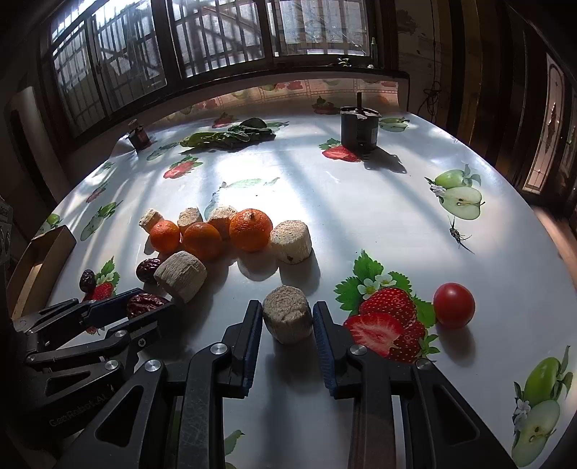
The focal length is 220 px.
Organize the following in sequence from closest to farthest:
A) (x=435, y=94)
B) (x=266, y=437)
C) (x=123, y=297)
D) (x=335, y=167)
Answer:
1. (x=266, y=437)
2. (x=123, y=297)
3. (x=335, y=167)
4. (x=435, y=94)

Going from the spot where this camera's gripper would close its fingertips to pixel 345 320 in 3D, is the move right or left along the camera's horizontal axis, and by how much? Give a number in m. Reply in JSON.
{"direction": "right", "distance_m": 0.037}

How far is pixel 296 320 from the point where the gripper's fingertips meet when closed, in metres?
0.022

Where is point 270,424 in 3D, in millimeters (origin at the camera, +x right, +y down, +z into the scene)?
(-8, 97, 94)

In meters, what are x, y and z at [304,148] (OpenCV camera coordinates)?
(0.030, -0.154, 0.313)

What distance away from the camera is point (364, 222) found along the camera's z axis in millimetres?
191

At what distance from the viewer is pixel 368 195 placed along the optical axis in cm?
21.7

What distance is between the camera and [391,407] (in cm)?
4.7

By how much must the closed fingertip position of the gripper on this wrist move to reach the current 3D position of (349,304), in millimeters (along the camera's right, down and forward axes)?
(42, 0, 11)

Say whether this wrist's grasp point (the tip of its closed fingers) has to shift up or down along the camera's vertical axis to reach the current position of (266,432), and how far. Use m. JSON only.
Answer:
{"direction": "down", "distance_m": 0.065}

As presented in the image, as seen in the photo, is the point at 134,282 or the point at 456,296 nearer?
the point at 456,296

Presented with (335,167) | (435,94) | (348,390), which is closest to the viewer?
(348,390)

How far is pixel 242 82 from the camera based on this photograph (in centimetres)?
91.5

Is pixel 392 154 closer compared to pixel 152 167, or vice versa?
pixel 392 154

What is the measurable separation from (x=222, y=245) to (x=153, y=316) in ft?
0.273

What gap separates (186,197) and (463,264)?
30.9cm

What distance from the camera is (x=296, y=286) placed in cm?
15.5

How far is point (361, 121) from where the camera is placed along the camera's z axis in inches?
10.20

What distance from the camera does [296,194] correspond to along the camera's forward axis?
23.0 cm

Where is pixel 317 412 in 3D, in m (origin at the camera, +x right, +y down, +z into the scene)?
(0.018, 0.090, 0.097)

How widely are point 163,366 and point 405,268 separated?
0.542 ft

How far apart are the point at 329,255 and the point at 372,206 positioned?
77mm

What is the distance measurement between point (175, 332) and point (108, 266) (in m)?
0.139

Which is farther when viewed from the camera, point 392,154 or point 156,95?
point 156,95

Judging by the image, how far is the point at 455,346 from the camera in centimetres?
10.4

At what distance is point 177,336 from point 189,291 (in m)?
0.035

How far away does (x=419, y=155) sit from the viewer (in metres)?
0.271
